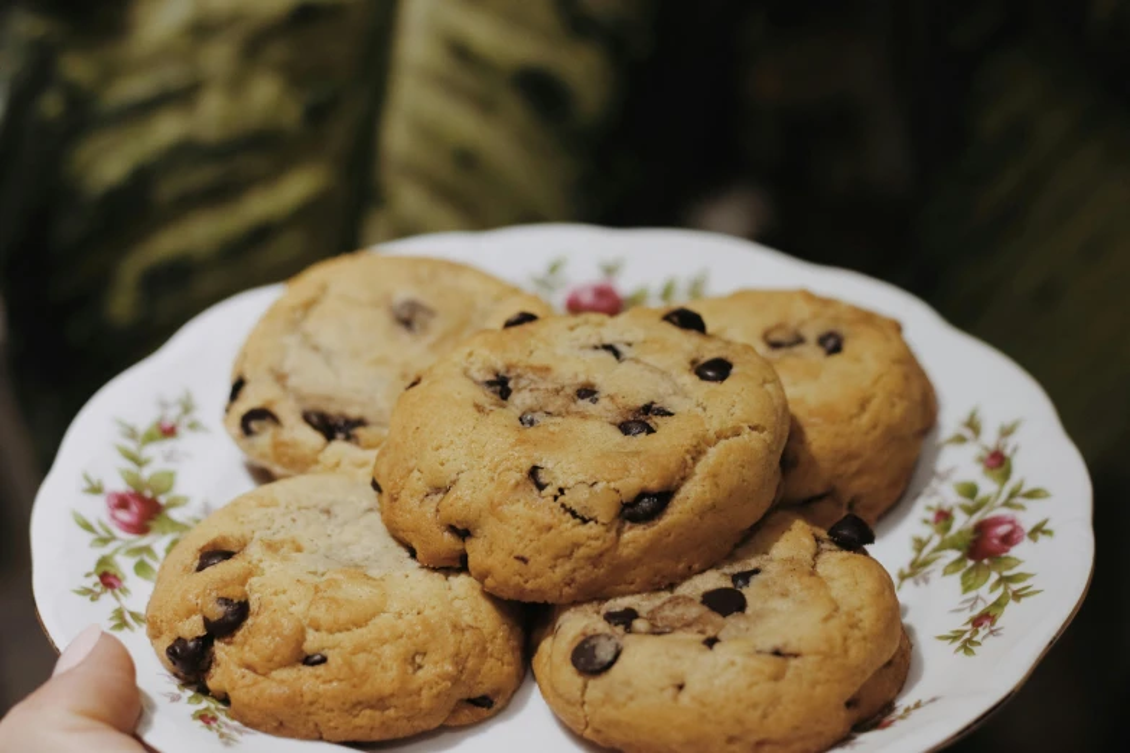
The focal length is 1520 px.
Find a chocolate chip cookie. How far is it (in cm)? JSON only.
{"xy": [585, 455], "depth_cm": 29.9}
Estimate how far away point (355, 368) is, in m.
0.355
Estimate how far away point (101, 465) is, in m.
0.354
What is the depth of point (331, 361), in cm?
35.8
